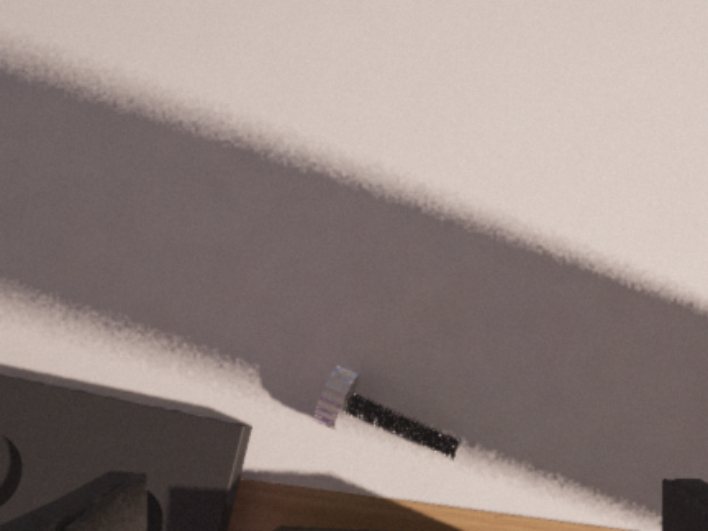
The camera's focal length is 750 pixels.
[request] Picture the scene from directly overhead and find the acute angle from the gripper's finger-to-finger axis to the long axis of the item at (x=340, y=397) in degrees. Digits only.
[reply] 23
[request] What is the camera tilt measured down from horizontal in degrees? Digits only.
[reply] 76
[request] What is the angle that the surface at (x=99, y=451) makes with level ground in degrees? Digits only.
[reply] 0
